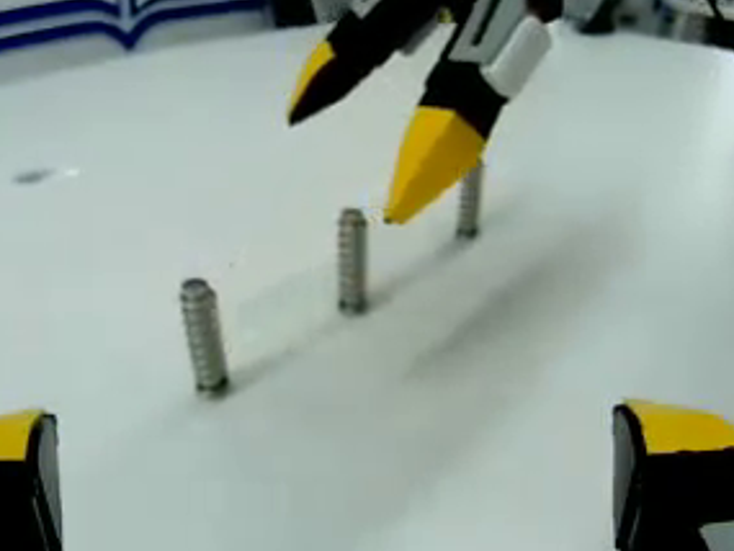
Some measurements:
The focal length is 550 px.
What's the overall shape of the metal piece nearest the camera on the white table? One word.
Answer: Cylindrical
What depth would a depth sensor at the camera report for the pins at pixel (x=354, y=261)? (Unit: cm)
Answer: 27.9 centimeters or so.
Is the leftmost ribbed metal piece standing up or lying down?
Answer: It's standing upright.
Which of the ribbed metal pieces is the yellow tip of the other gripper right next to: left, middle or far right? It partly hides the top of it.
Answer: The far right one
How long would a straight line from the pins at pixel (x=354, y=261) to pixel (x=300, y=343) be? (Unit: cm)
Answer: They're about 5.0 centimeters apart.
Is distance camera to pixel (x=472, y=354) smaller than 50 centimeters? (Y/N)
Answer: Y
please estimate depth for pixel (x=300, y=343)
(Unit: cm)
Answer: It's 27.4 centimeters away.
